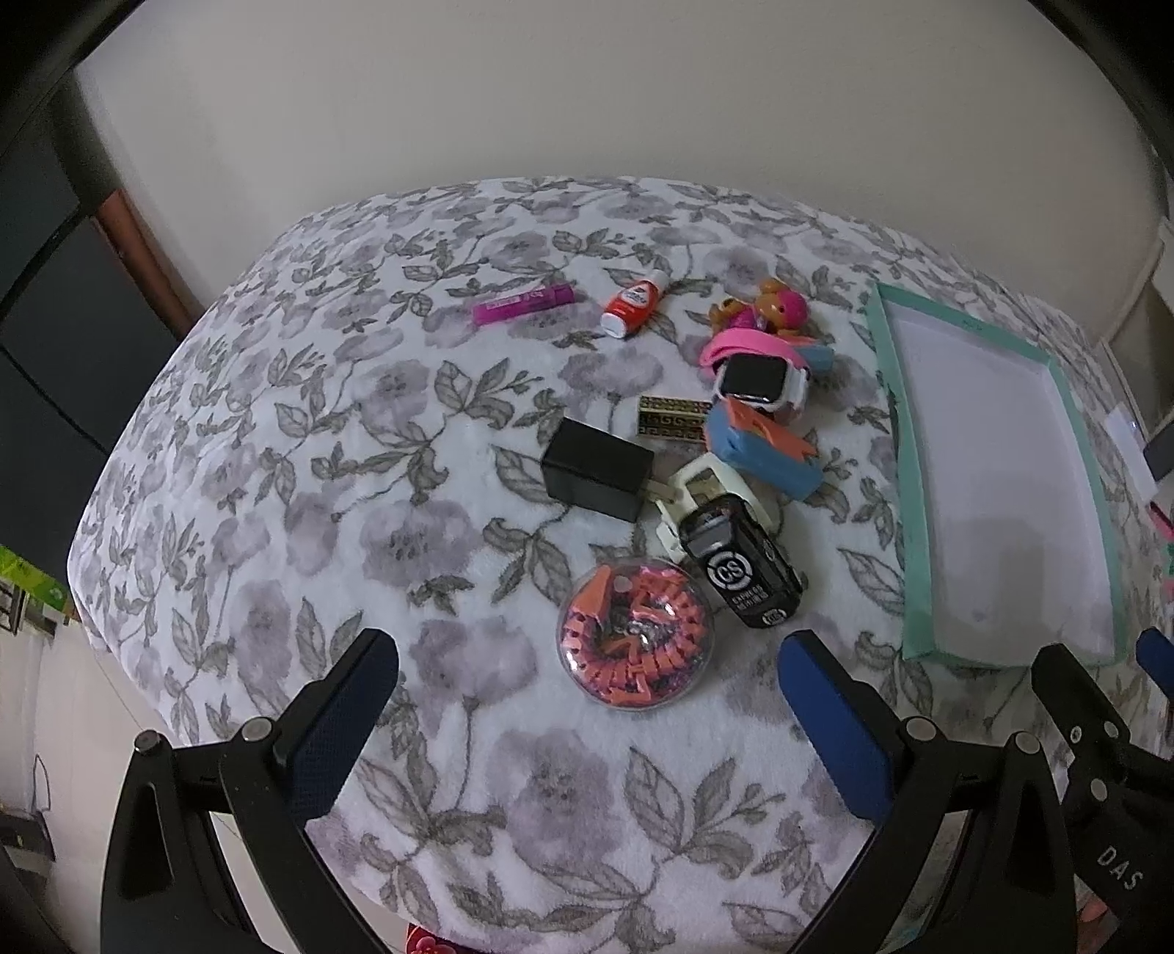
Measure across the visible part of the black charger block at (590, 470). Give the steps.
Physical size ≈ 5.3 cm
Endpoints: (543, 452), (645, 492)
Size in pixels = √((645 − 543)² + (492 − 452)²) = 110 px
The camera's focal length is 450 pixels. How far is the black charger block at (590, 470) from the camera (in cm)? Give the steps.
Distance = focal length × physical size / size in pixels = 450 × 5.3 / 110 = 21.7 cm
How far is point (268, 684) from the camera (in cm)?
21.4
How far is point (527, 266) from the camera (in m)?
0.366
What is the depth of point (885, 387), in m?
0.267
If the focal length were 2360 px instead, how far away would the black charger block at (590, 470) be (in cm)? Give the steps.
Distance = focal length × physical size / size in pixels = 2360 × 5.3 / 110 = 113.7 cm
